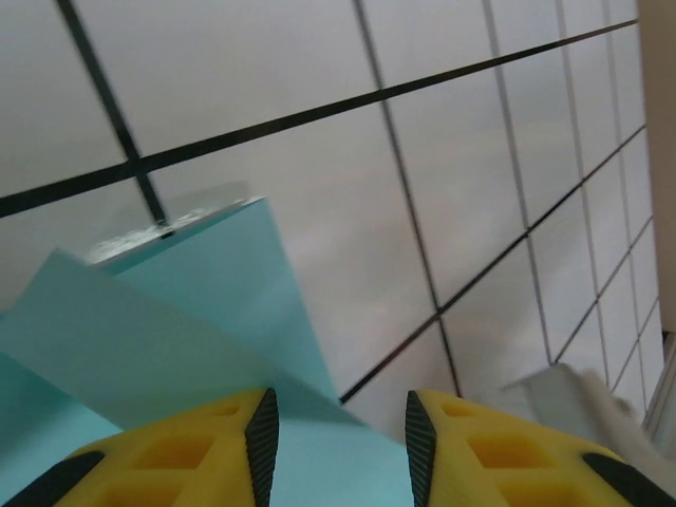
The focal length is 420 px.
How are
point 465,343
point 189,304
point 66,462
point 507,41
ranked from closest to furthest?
point 66,462 → point 189,304 → point 465,343 → point 507,41

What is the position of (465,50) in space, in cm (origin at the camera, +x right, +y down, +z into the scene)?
(6.4, -10.1, 20.4)

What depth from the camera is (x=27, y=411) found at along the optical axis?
0.093 metres

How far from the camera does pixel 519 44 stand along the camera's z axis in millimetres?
241

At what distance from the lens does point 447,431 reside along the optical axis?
7.0 cm

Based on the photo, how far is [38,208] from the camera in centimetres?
9.3

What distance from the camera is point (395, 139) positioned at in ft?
0.564

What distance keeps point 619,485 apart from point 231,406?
0.063 meters

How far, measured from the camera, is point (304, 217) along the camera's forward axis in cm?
14.2

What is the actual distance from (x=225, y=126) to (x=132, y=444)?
89 millimetres

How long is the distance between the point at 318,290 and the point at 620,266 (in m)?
0.358

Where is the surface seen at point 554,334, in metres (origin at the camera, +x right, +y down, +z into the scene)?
(0.150, 0.054, 0.285)

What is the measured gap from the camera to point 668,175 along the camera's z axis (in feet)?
1.552

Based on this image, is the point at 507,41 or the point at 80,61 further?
the point at 507,41

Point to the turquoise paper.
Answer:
(158, 338)

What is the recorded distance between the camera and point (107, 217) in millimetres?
102

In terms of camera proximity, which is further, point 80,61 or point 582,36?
point 582,36

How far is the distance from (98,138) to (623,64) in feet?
1.459
